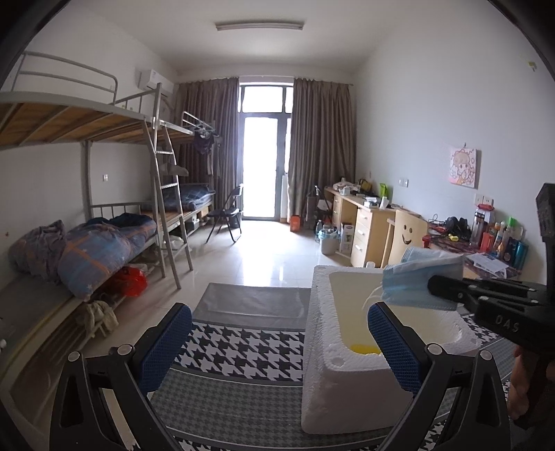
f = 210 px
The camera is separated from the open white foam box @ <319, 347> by 0.16 meters.
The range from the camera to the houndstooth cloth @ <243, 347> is 0.33 meters.
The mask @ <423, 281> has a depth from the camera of 0.16 meters.
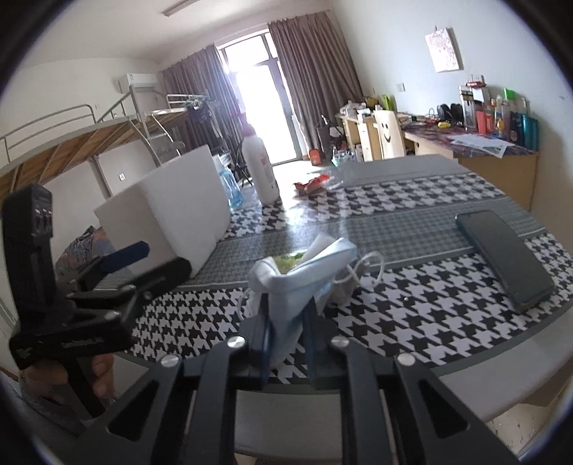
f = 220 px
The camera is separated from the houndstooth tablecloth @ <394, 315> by 0.17 meters.
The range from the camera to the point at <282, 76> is 3.00 meters.
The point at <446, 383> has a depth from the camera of 0.10 meters.
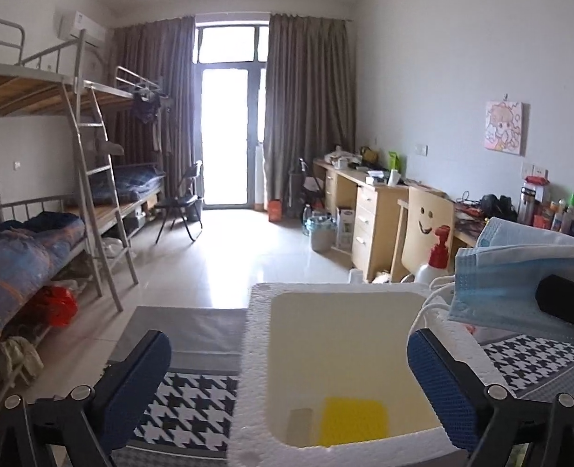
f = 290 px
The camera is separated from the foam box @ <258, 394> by 0.14 meters.
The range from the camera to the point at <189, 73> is 3.07 meters.
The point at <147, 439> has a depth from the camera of 0.22 meters.
